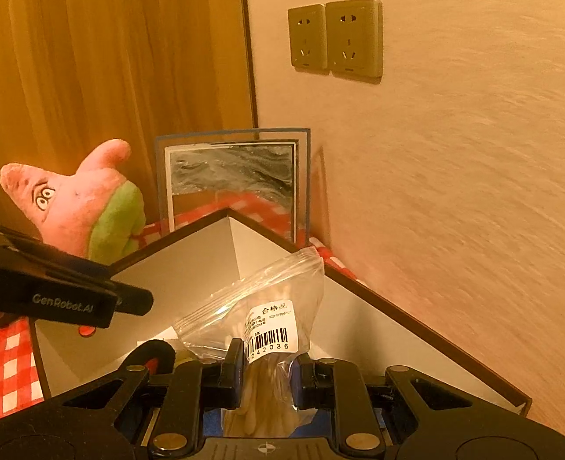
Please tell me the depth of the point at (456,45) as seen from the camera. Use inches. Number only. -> 8.1
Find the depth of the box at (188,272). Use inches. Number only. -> 13.9
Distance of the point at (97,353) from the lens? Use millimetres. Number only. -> 300
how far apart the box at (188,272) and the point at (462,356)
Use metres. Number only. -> 0.286
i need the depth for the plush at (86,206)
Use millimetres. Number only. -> 379
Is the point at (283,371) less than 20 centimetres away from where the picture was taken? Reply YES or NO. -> YES
